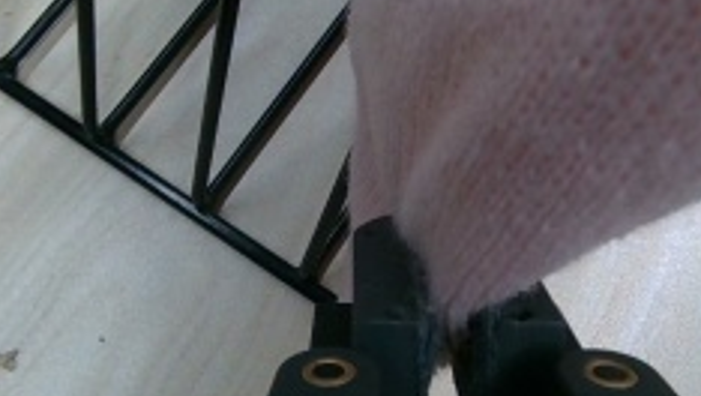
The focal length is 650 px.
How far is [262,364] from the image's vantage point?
15.9 cm

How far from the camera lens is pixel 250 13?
0.182m

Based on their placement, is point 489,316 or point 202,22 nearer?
point 489,316

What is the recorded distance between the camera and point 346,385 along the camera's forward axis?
2.77 inches

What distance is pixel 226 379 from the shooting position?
15.8 centimetres

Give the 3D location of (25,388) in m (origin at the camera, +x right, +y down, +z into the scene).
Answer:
(-0.079, 0.046, 0.157)

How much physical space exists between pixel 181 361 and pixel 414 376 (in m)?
0.095

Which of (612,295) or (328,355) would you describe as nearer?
(328,355)

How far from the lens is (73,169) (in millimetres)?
170

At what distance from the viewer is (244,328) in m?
0.161

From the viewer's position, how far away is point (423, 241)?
0.286ft

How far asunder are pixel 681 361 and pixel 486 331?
4.29 inches

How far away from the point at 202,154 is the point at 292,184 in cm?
2.9

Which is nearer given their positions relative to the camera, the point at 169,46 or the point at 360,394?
the point at 360,394

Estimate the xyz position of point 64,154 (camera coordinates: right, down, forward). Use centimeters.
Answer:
(-7.4, -1.1, 17.1)

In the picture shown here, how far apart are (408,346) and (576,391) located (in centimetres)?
2.1

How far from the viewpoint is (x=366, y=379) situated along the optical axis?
7.1cm
